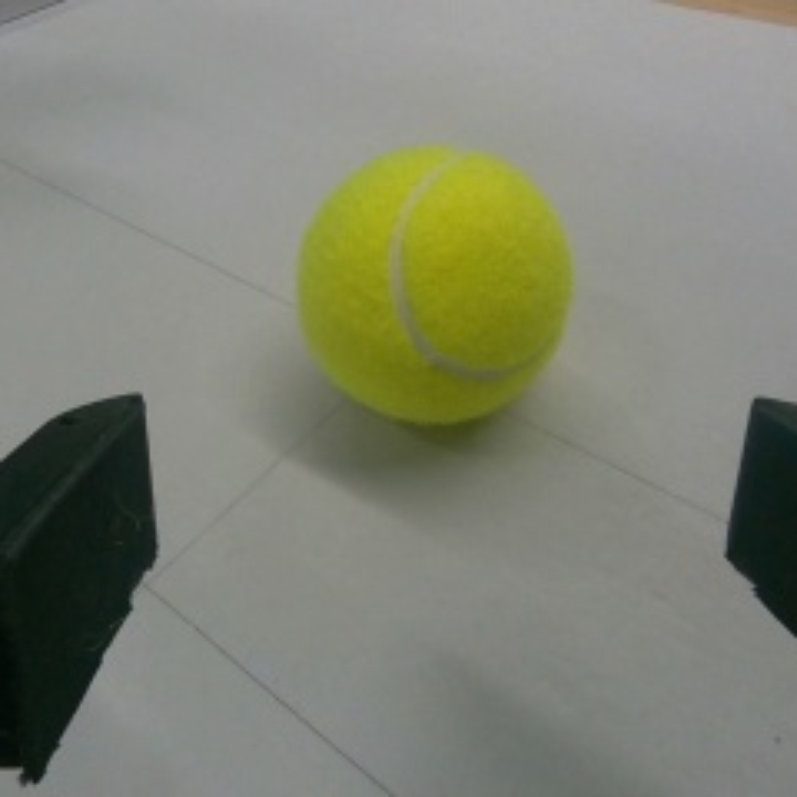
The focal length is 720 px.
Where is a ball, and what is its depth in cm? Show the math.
Pixel: (436, 283)
Endpoints: (435, 147), (435, 423)
Span in pixels = 423 - 147 = 276 px
Real span: about 6.2 cm
Depth = focal length * real span / span in pixels = 720 * 6.2 / 276 = 16.2 cm
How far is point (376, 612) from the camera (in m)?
0.158
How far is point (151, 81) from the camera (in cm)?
35.1
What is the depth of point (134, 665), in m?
0.152
